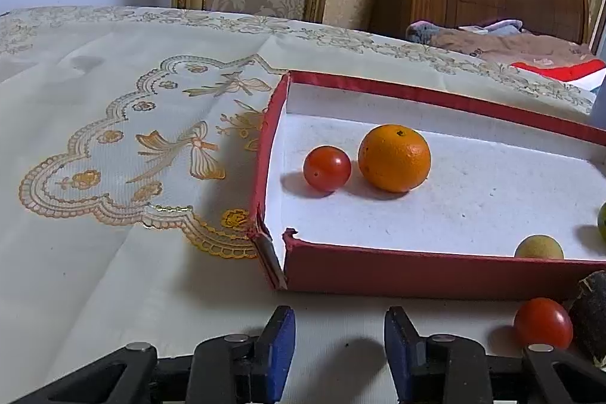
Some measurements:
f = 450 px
**For the shortest reach from an image edge to the embroidered cloth at 47,201, should the arm enter from the right or left edge?**
left

**Would tapping the red tray at 464,277 from the right move it closer to the middle of the image?**
yes

